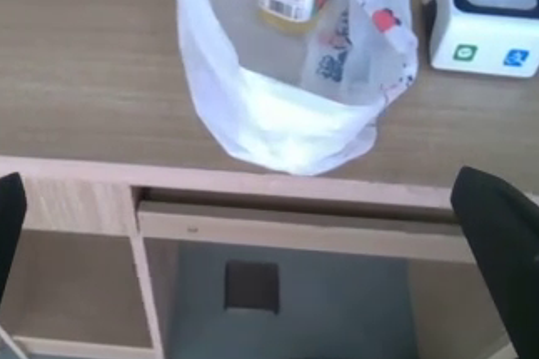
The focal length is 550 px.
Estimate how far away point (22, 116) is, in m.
0.488
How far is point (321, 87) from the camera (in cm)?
49.8
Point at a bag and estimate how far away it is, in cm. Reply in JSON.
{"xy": [291, 92], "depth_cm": 37.4}
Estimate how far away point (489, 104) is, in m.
0.502
